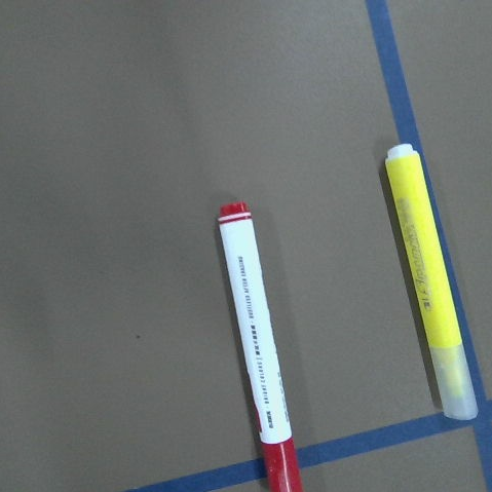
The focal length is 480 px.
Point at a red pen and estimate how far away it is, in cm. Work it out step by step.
Pixel: (236, 225)
Opposite edges: (245, 352), (274, 346)
Span in the image = √((274 − 245)² + (352 − 346)²) = 30 px
Physical span ≈ 1.5 cm
Depth = focal length × physical span / span in the image = 480 × 1.5 / 30 = 24.0 cm
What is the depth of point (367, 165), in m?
0.245
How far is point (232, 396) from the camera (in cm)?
24.5
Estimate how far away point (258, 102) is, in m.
0.243
